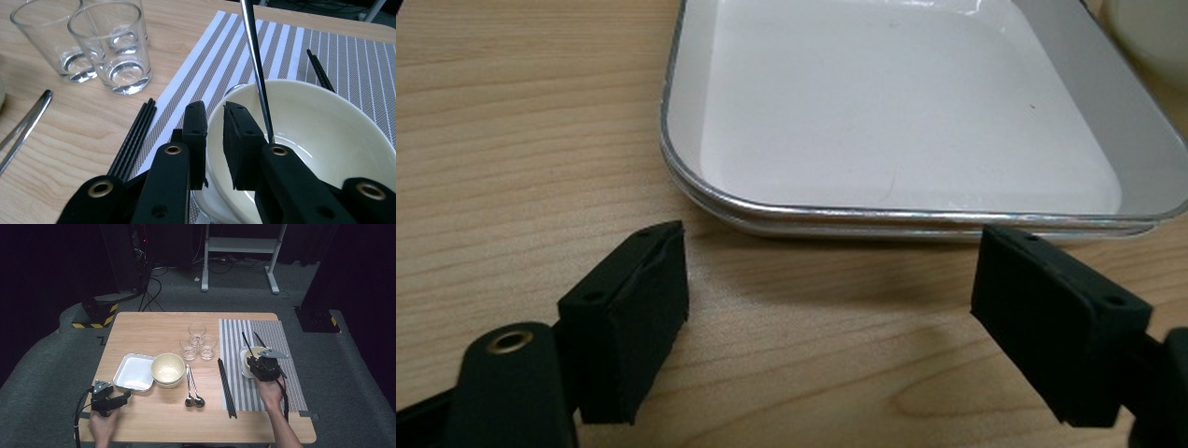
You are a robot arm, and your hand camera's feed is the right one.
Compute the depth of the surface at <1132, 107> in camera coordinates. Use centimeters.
13.4
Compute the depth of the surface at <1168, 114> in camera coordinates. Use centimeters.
12.7
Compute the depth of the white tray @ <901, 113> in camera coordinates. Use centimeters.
14.1
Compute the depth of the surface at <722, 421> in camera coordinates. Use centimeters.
9.1
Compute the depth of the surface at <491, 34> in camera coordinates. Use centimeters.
14.6
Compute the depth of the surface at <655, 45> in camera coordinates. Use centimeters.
15.4
